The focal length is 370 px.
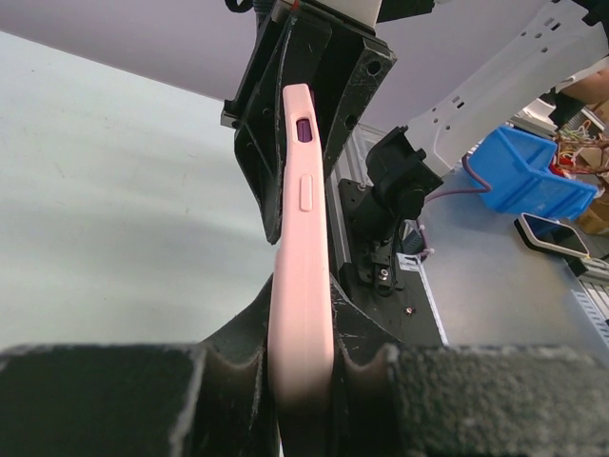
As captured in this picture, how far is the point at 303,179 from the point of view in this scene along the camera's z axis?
0.108 metres

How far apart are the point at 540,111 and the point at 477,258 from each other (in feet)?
3.203

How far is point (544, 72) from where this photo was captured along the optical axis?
35.4 cm

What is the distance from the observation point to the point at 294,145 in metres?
0.122

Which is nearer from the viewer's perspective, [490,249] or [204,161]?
[204,161]

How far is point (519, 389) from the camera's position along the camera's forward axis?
1.24 inches

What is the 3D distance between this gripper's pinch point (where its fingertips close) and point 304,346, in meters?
0.076

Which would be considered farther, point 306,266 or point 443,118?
point 443,118

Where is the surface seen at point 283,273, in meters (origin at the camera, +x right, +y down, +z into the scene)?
(-0.006, 0.010, 0.084)

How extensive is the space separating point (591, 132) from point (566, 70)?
4274 mm

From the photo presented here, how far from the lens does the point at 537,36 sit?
1.183ft

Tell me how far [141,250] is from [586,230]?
12.058 ft

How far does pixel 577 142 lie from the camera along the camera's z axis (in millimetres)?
3452

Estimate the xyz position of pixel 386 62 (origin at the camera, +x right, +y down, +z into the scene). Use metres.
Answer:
(0.045, -0.097, 0.213)

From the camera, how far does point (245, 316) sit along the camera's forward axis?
9.7 centimetres

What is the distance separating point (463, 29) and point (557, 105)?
36.55 inches

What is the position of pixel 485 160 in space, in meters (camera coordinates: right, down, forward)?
(0.363, -0.145, 0.754)

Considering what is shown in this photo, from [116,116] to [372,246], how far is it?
391mm

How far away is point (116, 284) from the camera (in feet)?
1.139

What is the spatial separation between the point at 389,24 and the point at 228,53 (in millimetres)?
281

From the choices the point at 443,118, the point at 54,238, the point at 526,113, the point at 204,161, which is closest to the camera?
the point at 54,238

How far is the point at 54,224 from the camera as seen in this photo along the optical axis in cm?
36.3

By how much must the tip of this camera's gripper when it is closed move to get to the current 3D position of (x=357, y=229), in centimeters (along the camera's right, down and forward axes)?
(7.0, -2.0, 36.4)

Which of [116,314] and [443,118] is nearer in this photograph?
[116,314]

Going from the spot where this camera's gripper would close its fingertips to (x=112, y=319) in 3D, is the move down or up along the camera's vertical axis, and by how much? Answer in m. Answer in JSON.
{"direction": "down", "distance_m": 0.060}

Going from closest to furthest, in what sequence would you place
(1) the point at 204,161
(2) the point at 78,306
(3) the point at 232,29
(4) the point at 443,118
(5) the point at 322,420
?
(5) the point at 322,420, (2) the point at 78,306, (4) the point at 443,118, (1) the point at 204,161, (3) the point at 232,29

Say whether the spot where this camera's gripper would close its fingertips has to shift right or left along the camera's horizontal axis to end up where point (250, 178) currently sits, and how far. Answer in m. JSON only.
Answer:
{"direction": "left", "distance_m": 0.035}
